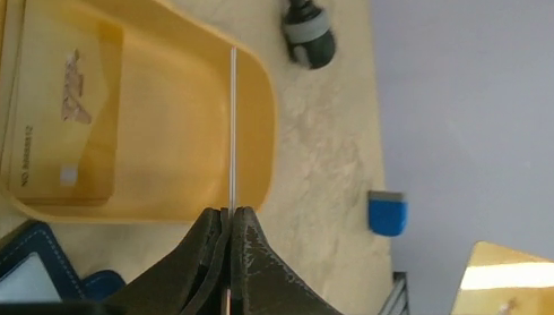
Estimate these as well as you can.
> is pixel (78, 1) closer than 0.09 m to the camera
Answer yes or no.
No.
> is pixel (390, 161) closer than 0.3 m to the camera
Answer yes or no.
No.
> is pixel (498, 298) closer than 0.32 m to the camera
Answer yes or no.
Yes.
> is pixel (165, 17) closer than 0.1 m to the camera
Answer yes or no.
No.
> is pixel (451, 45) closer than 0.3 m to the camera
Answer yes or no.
No.
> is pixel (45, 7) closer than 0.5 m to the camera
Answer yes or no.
Yes.
